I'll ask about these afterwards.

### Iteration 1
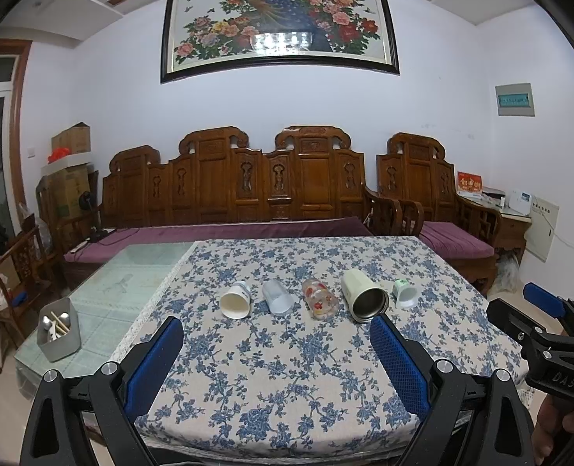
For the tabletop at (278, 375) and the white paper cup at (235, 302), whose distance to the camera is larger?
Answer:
The white paper cup.
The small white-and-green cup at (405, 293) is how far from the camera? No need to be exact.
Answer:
0.5 metres.
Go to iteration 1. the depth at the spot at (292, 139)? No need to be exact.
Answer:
1.6 metres.
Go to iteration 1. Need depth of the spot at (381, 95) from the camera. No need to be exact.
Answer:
1.5 metres.

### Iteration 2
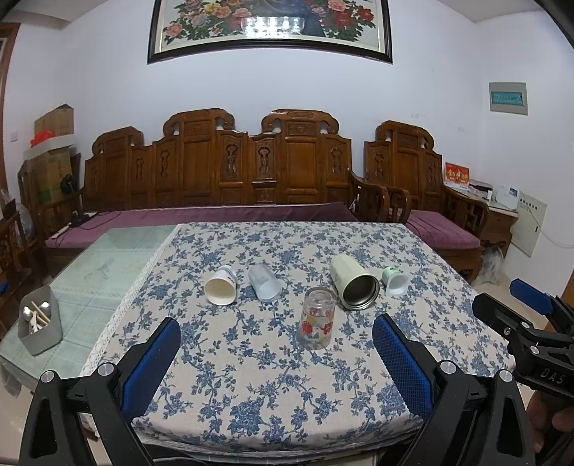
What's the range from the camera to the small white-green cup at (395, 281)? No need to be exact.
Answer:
0.5 metres.
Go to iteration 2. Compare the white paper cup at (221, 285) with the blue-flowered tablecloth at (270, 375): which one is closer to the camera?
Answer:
The blue-flowered tablecloth.

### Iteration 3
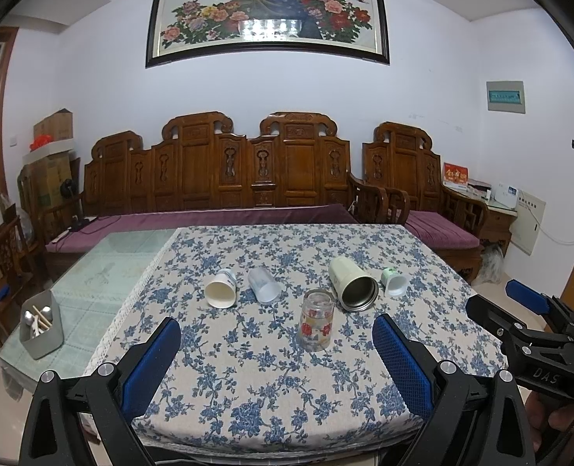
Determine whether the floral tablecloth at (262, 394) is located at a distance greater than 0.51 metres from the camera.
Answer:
No.
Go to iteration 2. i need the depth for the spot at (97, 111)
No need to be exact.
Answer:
1.3 metres.
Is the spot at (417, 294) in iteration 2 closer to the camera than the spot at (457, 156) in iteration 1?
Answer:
Yes.
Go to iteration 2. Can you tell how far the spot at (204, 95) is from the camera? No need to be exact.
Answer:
1.4 metres.
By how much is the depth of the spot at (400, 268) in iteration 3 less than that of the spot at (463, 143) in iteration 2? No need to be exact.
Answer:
0.9 metres.
